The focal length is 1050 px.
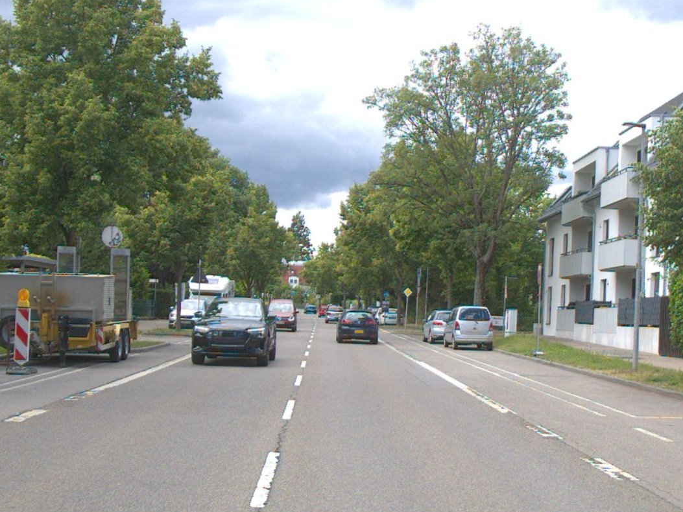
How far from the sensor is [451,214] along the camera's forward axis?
62497 mm

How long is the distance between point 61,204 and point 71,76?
5127 mm

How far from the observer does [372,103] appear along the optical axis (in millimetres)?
55653

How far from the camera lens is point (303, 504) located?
8.22 metres

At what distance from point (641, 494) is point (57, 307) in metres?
17.5

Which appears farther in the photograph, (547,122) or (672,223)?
(547,122)

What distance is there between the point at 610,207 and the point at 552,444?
38041 mm

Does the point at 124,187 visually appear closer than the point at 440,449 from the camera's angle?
No

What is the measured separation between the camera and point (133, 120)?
3295cm

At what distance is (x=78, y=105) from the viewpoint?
31.6 meters

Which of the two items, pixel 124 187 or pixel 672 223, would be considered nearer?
pixel 672 223

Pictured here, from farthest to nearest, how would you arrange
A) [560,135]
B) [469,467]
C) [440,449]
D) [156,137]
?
[560,135], [156,137], [440,449], [469,467]

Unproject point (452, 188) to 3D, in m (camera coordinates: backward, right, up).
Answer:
(-53.30, 5.63, 3.26)

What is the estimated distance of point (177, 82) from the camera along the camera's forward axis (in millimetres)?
34137

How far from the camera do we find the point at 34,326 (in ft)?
78.5

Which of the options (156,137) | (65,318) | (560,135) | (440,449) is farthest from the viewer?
(560,135)

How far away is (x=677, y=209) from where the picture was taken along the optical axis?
885 inches

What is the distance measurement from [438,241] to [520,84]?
1148cm

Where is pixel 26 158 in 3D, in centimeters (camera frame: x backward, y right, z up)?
(-3190, -949, 279)

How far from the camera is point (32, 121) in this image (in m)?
31.3

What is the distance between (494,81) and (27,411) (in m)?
39.8

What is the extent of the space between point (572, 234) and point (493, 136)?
1098cm

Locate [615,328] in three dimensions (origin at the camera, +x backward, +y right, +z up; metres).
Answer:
(-45.91, 12.08, -3.04)
